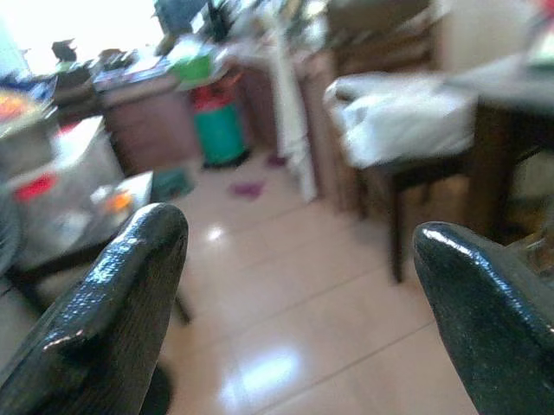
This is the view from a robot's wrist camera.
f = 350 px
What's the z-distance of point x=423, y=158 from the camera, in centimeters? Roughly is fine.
96 centimeters
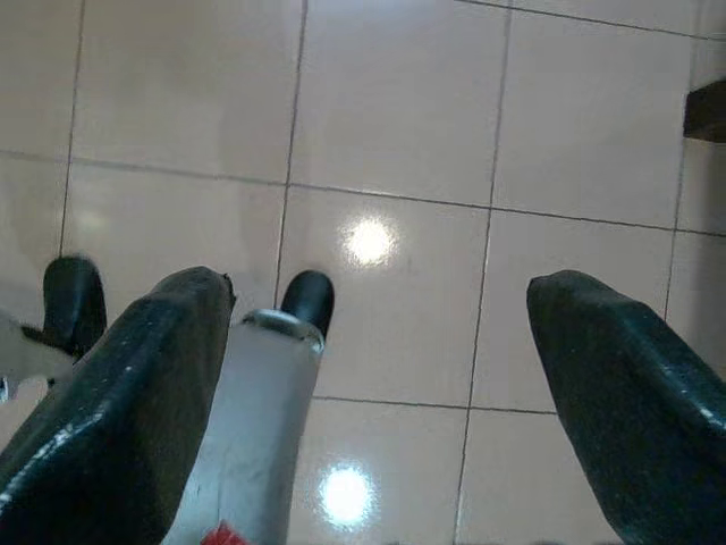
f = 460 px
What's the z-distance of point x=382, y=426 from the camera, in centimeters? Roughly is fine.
66 centimeters
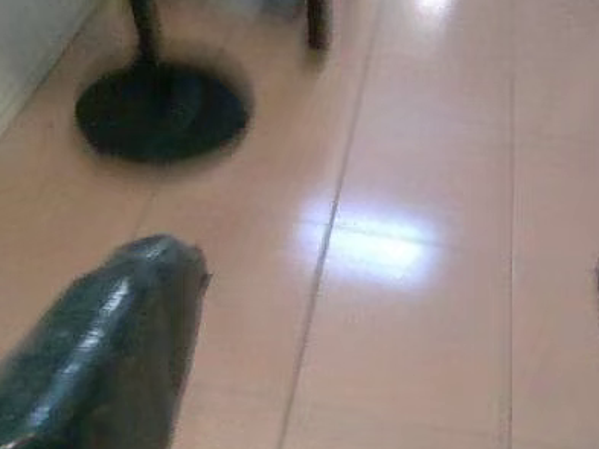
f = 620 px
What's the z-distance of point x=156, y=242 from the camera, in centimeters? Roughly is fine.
9 centimeters
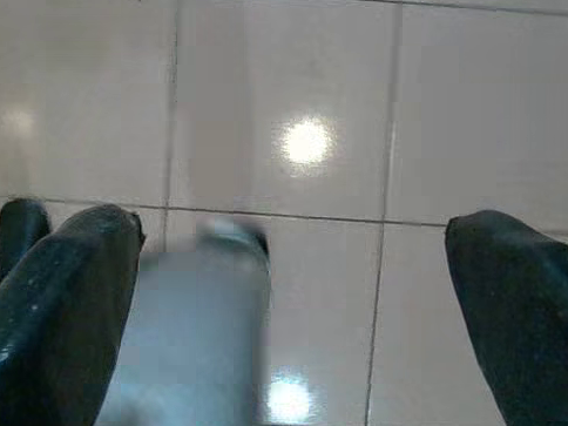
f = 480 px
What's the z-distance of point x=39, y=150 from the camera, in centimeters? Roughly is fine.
62 centimeters
